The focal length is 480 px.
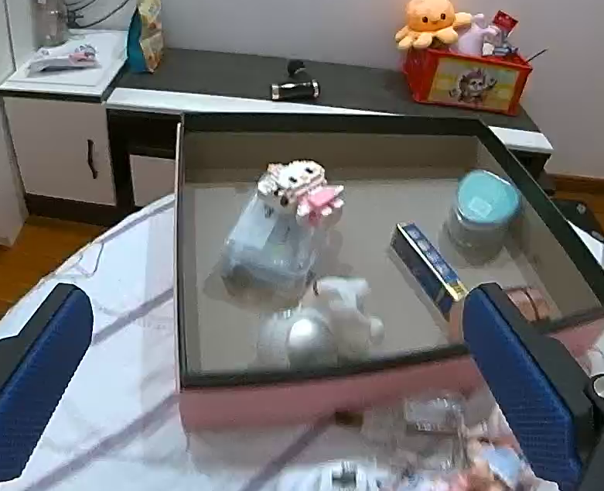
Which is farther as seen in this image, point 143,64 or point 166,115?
point 143,64

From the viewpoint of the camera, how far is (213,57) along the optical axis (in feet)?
4.12

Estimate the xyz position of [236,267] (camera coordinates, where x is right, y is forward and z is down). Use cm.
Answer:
(-4.2, 30.6, 1.5)

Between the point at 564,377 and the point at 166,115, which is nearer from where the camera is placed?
the point at 564,377

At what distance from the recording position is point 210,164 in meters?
0.38

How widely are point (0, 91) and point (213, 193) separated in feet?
3.12

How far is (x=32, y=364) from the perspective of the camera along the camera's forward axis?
0.258 feet

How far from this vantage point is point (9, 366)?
7.5 cm

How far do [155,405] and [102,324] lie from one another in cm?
6.5

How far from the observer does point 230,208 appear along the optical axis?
1.199 ft

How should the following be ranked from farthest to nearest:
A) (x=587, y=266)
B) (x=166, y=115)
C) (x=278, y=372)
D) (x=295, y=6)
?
(x=295, y=6), (x=166, y=115), (x=587, y=266), (x=278, y=372)

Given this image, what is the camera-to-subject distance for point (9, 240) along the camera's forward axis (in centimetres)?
115.6

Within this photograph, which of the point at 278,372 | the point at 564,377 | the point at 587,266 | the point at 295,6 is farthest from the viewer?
the point at 295,6

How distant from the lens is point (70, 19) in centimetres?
118.6

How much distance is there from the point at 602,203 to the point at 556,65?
67.6 centimetres

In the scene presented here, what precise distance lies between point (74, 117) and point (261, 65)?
0.54 m

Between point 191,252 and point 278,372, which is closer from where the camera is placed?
point 278,372

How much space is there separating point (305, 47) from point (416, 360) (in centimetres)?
125.0

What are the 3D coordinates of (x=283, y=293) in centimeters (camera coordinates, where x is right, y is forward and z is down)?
(-1.2, 31.4, 3.2)

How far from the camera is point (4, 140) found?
1046 millimetres

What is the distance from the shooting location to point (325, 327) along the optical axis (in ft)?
0.82

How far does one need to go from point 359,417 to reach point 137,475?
0.12 meters

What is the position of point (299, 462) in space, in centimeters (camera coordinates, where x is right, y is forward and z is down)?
(0.0, 23.7, 11.7)
